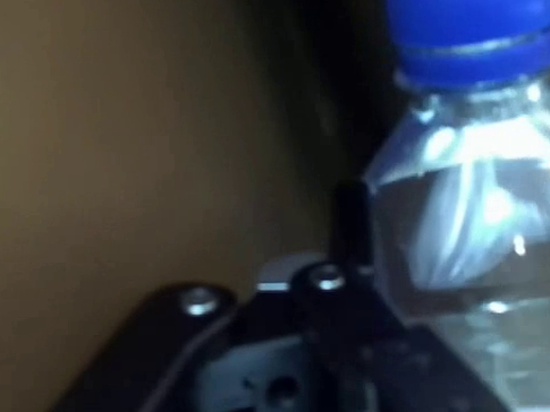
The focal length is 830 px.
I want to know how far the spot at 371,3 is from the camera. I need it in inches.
6.5 inches
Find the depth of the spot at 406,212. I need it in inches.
5.8 inches
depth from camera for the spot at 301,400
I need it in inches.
4.8 inches
